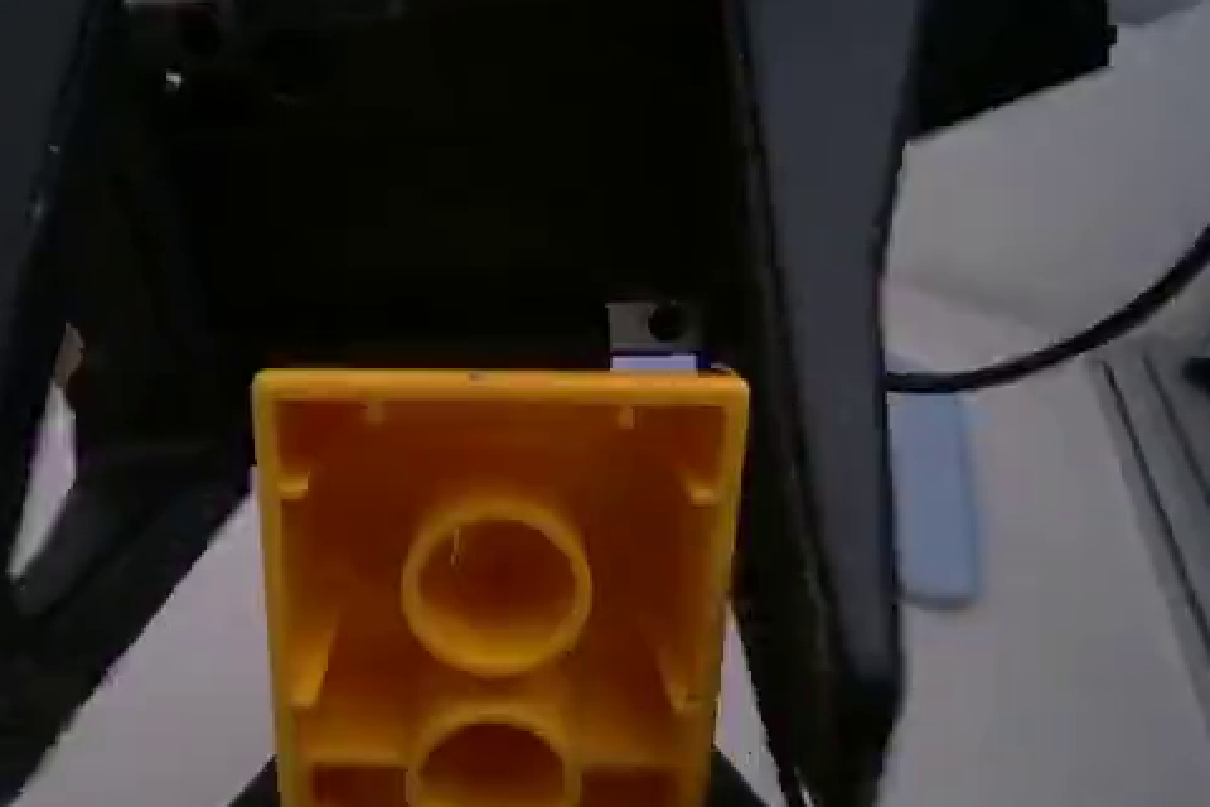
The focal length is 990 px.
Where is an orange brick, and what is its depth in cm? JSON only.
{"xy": [495, 694], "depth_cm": 7.1}
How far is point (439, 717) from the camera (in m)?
0.070
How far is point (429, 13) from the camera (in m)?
0.105
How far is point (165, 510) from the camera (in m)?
0.109
